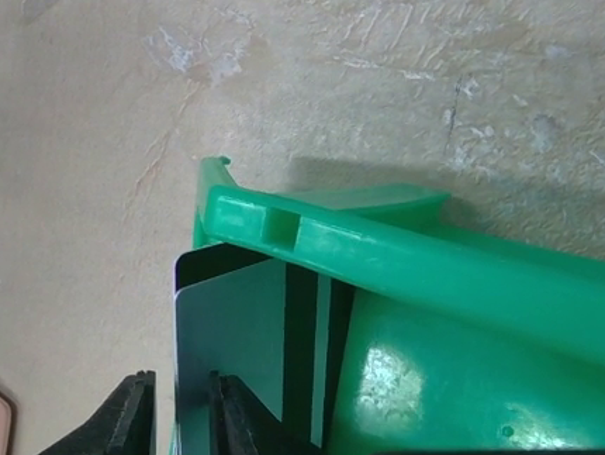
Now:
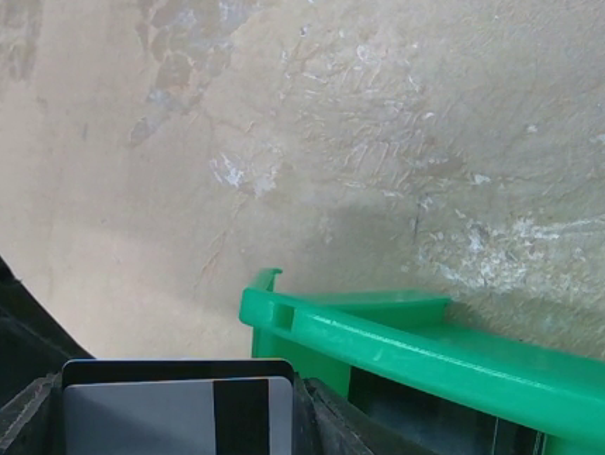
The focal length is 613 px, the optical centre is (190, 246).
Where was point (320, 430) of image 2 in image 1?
on the gripper
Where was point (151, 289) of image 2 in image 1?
[65, 210]
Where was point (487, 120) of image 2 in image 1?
out of view
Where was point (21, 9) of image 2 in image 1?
out of view
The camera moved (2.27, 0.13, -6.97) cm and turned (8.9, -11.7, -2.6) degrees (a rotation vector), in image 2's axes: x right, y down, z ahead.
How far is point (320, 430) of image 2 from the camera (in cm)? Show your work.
Match in image 1: it moves with the camera, so can't triangulate
Depth by eye: about 11.4 cm
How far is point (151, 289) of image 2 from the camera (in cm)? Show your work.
Match in image 1: (65, 210)
Lens distortion: small
With the camera's turn undone = (65, 210) rotated by (-8.9, 11.7, 2.6) degrees = (191, 303)
Parallax in x = 191 - 151 = 40 px
Pixels from centre = 191 - 190 = 1 px
Depth = (focal length * move right - pixels from centre * move ahead) / parallax = (613 * 2.27 - 1 * (-6.97)) / 40 = (1391.51 - (-6.97)) / 40 = 1398.48 / 40 = 35.0 cm
